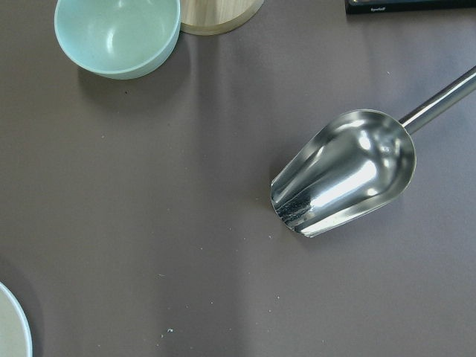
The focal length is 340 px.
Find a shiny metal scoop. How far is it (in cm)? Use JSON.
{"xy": [358, 163], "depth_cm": 34.7}
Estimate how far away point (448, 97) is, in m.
0.323
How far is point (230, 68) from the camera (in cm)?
39.7
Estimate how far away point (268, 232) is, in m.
0.369
